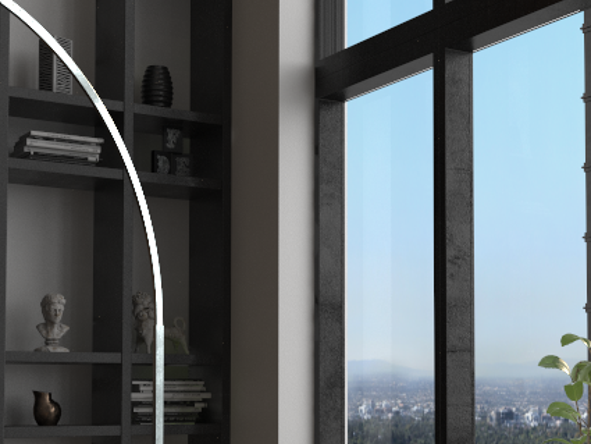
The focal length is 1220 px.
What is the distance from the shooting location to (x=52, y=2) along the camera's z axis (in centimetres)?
535

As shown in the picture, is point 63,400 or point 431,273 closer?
point 431,273

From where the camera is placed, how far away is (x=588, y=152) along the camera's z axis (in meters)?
3.74

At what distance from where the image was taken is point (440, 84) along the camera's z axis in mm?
4280

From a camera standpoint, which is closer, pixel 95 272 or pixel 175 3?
pixel 95 272

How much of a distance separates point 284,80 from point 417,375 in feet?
4.41

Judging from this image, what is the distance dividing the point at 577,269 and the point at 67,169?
217cm

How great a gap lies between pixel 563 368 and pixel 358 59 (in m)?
1.60

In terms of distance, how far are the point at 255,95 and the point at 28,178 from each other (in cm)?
98

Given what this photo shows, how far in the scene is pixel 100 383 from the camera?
5.12 m

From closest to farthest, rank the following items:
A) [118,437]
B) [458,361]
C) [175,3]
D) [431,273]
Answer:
[458,361], [431,273], [118,437], [175,3]

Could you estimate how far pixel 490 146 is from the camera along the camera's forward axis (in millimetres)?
4173

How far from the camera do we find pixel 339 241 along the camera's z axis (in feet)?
16.3

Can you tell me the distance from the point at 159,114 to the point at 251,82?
0.40 meters

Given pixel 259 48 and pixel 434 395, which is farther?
pixel 259 48

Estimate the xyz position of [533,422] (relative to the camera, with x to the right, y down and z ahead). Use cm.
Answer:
(77, 65, 386)

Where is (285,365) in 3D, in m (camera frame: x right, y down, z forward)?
(-0.04, 0.57, 4.82)

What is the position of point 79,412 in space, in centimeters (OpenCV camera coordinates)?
(-91, 81, 517)

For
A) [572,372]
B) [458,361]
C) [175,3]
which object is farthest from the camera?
[175,3]

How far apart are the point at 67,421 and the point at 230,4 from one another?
6.26 ft

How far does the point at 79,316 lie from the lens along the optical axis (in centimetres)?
523

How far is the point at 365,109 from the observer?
16.1ft

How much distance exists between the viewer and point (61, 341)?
5173 millimetres
